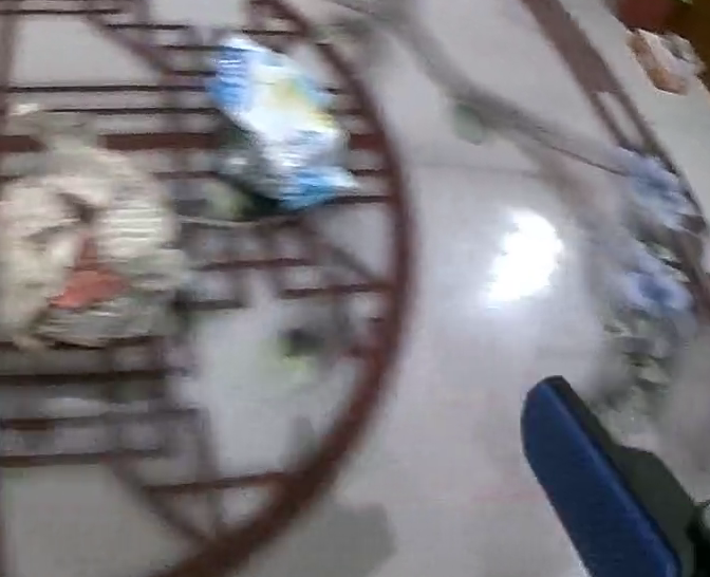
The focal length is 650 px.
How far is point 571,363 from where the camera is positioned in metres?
0.305

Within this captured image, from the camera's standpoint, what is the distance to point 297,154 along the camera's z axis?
268 millimetres

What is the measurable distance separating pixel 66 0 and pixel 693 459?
0.428 m

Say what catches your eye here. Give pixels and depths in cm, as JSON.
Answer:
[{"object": "glossy patterned table", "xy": [479, 279], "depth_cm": 31.1}, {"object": "crumpled paper wad", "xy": [88, 247], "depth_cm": 19.4}, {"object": "blue-and-white crumpled wrapper", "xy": [283, 126], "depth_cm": 27.6}]

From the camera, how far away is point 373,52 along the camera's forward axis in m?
0.378

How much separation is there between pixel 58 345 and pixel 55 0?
0.218 m

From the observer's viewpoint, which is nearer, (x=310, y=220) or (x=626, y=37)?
(x=310, y=220)

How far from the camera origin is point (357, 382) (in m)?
0.263

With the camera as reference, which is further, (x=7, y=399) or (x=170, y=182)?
(x=170, y=182)

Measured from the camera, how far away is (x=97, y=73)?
30.0cm

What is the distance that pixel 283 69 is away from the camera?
29.5cm

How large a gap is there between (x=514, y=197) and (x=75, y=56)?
9.79 inches

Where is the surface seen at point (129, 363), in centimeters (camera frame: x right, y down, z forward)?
(-8.4, 3.0, 23.4)

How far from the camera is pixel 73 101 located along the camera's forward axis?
28.7cm

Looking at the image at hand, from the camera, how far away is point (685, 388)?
321 millimetres

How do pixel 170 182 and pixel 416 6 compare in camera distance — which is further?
pixel 416 6

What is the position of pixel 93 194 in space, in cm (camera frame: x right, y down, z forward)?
(-8.5, -2.9, 19.8)

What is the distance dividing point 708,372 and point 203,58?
335 mm
